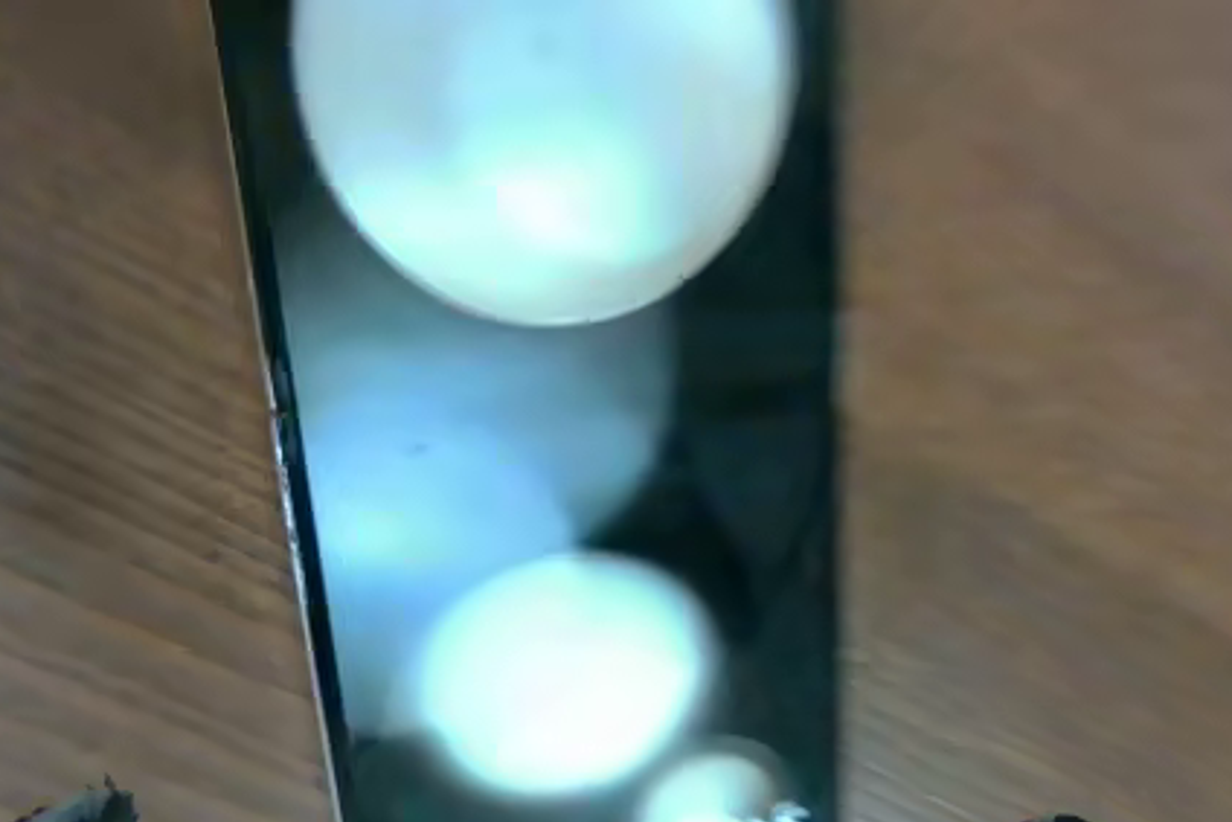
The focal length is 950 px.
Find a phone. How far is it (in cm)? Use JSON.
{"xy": [547, 300], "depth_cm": 10.9}
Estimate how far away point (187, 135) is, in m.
0.105
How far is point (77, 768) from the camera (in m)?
0.121
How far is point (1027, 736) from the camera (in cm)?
15.1
